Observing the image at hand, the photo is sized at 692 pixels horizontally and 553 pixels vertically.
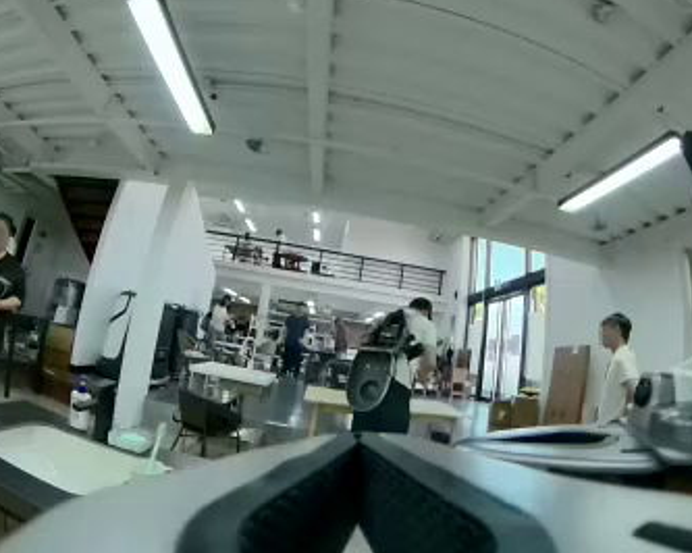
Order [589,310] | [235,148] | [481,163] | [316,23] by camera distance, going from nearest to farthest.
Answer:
[316,23]
[481,163]
[235,148]
[589,310]

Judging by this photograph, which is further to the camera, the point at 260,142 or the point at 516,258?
the point at 516,258

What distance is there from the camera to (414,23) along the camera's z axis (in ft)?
4.740

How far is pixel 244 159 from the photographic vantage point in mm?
3092

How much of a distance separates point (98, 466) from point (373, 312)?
4.696 meters

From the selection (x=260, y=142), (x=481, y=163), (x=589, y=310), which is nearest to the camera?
(x=260, y=142)

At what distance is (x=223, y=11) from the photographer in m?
1.459

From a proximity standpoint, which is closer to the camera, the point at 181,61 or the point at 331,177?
the point at 181,61

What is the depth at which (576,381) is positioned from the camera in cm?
338.5

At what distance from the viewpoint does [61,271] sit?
4.072 metres

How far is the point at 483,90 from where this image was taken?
5.929 ft

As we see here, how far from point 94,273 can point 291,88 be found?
2911 mm

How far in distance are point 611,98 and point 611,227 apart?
89.63 inches

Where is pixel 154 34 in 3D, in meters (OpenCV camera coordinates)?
(-1.014, -1.289, 1.291)

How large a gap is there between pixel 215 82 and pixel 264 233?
3236mm

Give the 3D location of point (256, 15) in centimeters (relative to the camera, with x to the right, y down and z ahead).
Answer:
(-52.0, -150.5, 148.9)

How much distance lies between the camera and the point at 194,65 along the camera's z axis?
1.885 m

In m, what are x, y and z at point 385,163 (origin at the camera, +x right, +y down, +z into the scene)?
(0.365, -1.064, 2.837)

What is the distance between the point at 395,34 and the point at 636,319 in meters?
3.896

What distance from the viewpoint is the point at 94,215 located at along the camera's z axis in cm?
382.0

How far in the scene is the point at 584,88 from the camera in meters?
1.531

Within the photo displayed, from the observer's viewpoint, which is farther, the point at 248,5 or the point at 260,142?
the point at 260,142

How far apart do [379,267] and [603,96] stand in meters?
3.892
